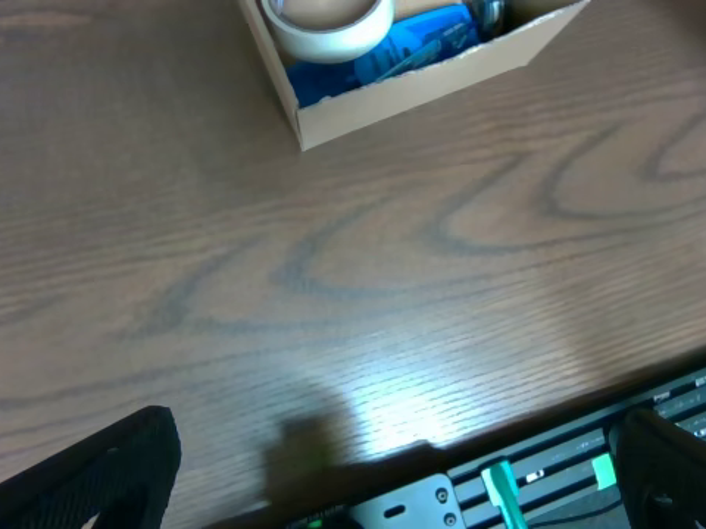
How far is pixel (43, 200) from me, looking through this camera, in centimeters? 35.3 centimeters
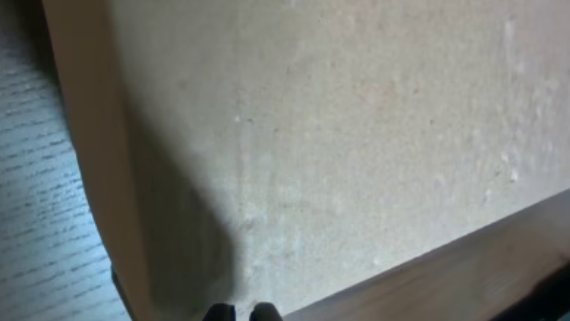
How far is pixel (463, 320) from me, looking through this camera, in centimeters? 40.9 centimeters
